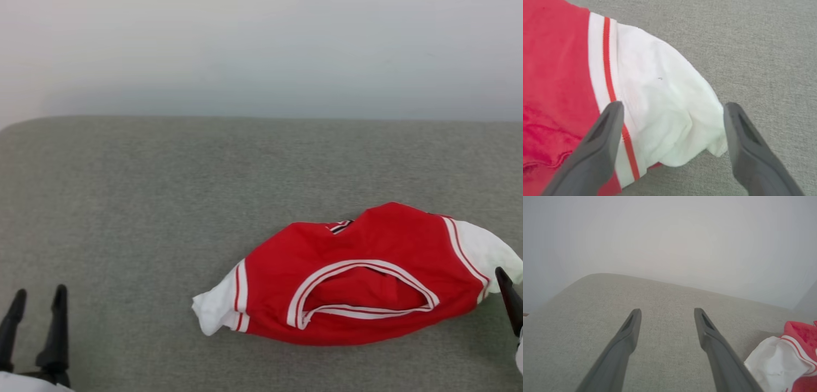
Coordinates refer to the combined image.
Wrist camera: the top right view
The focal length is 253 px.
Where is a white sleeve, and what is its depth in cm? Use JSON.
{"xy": [660, 106], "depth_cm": 14.0}
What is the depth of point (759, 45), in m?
0.254
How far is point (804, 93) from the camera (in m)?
0.221
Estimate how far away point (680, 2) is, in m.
0.296
